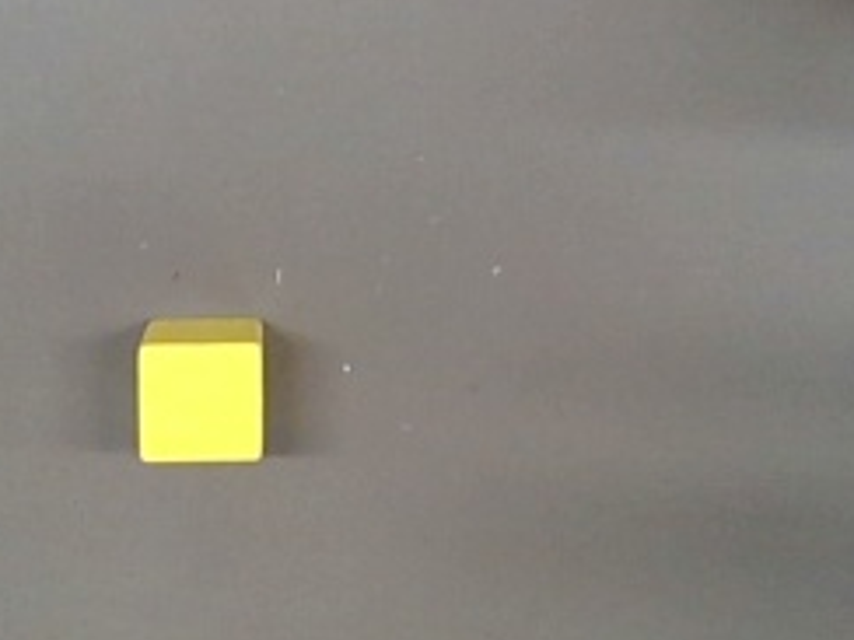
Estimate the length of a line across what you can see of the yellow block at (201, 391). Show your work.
Actual size ≈ 4.9 cm
Edge pixels: (138, 391), (260, 391)
Size in pixels = 260 − 138 = 122 px
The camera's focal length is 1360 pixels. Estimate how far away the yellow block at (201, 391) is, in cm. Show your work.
Depth = focal length × actual size / size in pixels = 1360 × 4.9 / 122 = 54.6 cm
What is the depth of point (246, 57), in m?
0.578
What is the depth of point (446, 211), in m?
0.585
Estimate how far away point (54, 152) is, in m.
0.584
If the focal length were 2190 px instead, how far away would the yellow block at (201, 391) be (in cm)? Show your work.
Depth = focal length × actual size / size in pixels = 2190 × 4.9 / 122 = 88.0 cm
